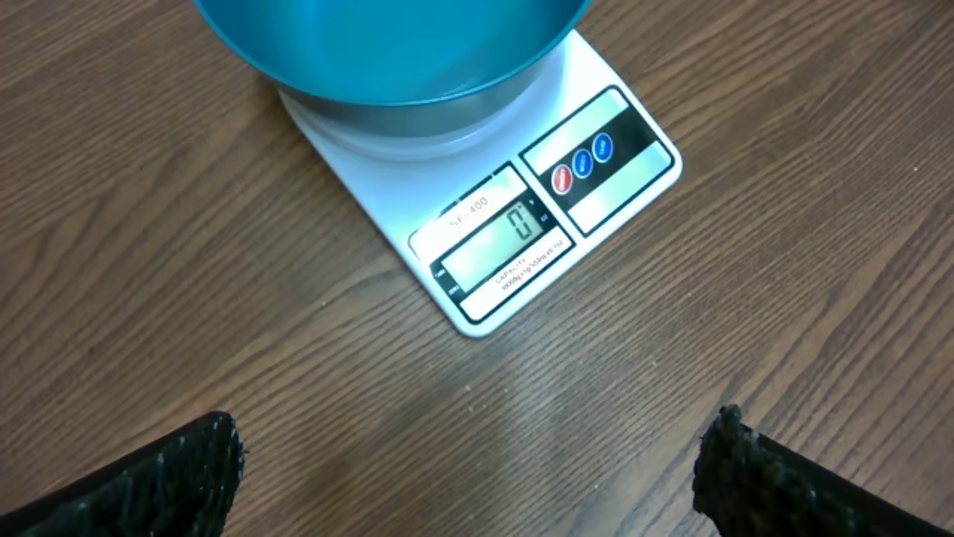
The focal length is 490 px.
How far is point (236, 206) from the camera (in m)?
0.264
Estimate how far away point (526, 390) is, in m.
0.249
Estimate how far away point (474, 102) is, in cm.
18.5
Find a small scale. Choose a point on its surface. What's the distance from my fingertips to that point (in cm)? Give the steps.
Where the fingertips would meet: pixel (474, 441), depth ≈ 9.5 cm
Small scale: pixel (495, 199), depth ≈ 24.7 cm
Forward = object depth - fingertip depth = 24.7 - 9.5 = 15.2 cm
Right of the fingertips ≈ 0.9 cm
Down from the fingertips ≈ -7.0 cm
Distance = √(forward² + right² + down²) = √(15.2² + 0.9² + (-7.0)²) = 16.8 cm
